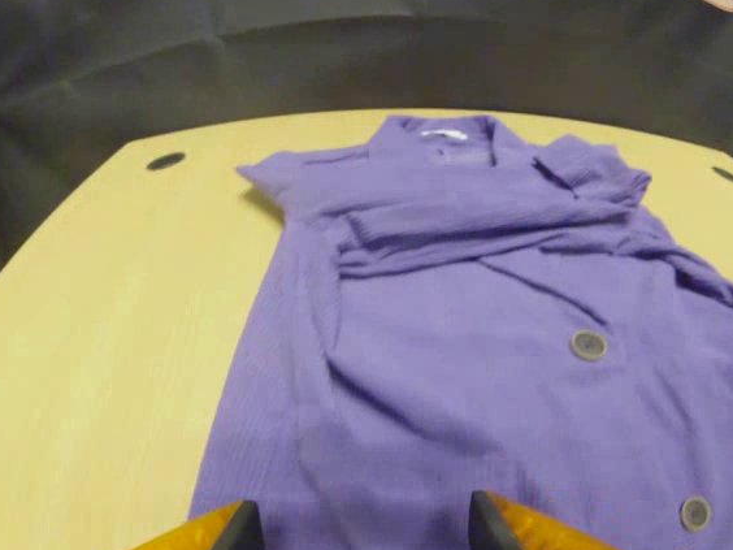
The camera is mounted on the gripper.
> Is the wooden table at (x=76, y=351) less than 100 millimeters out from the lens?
No
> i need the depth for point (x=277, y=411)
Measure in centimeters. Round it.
20 centimeters
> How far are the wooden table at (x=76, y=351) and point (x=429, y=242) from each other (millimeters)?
278 millimeters
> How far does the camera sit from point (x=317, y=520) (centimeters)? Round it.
15 centimeters
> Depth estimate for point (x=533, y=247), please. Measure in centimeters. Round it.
29 centimeters
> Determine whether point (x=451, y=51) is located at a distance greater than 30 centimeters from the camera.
Yes
